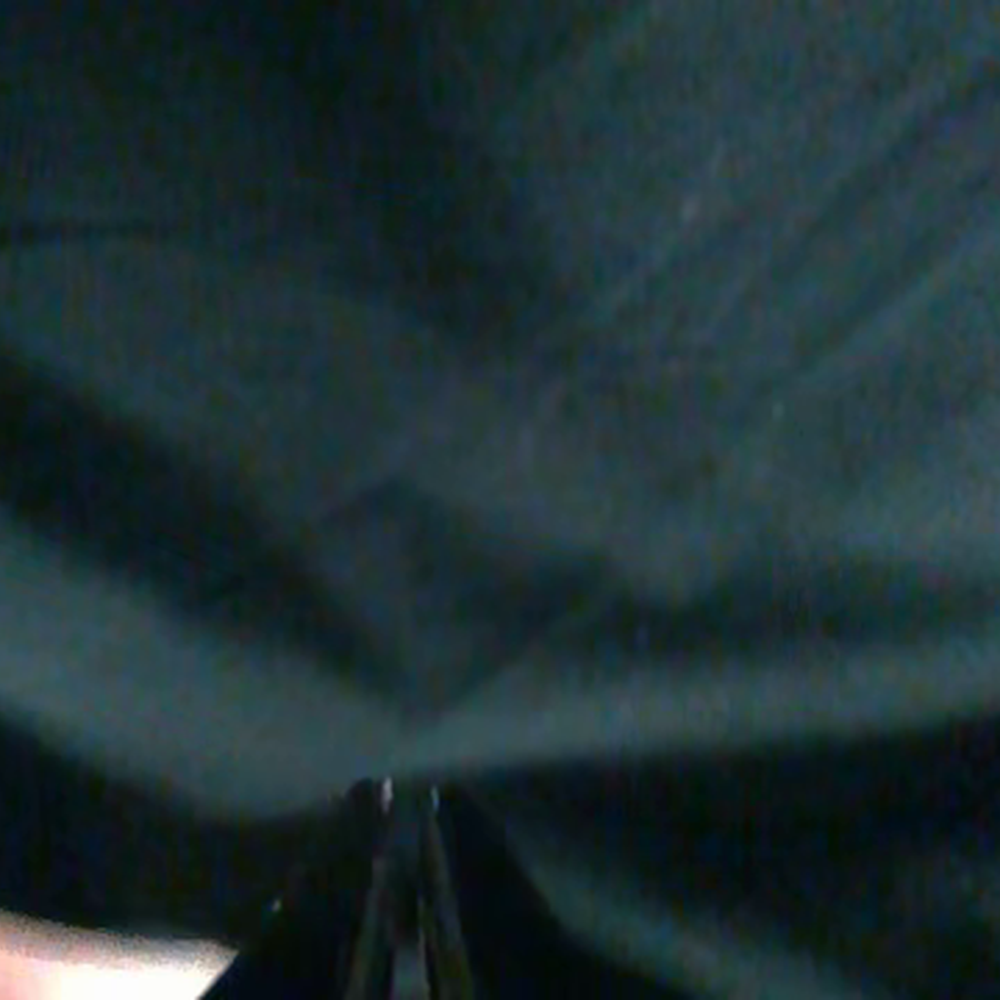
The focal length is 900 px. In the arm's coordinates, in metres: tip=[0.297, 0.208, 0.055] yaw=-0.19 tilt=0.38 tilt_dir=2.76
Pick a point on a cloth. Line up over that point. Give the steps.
Cloth: at (579, 404)
Spot straight below the gripper: (564, 556)
Offset right in the picture ≈ 0.001 m
Offset up in the picture ≈ 0.028 m
Picture right, in the arm's axes = (cos(yaw), sin(yaw)) = (cos(-0.19), sin(-0.19)) = (0.982, -0.189)
Picture up, in the arm's axes = (-sin(yaw), cos(yaw)) = (0.189, 0.982)
Move = offset right × picture right + offset up × picture up = 0.001 × (0.982, -0.189) + 0.028 × (0.189, 0.982) = (0.006, 0.027) m
Goal = tip + move = (0.297, 0.208) + (0.006, 0.027) = (0.303, 0.235) m
Distance to move = √(0.006² + 0.027²) = 0.028 m
Lined up before moving (within 0.02 m)? 0.028 ≥ 0.02, so no
